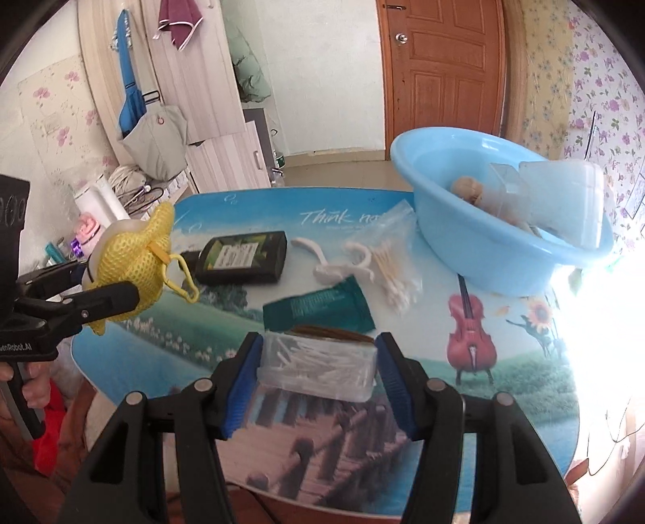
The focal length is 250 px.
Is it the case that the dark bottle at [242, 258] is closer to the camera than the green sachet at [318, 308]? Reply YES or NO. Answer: NO
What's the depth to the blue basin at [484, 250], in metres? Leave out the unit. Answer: 0.152
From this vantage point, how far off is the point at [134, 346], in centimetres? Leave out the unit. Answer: 19.4
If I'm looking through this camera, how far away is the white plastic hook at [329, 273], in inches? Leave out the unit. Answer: 8.3
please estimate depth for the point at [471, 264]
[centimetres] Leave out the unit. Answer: 17.8
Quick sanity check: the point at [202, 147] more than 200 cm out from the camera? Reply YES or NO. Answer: NO
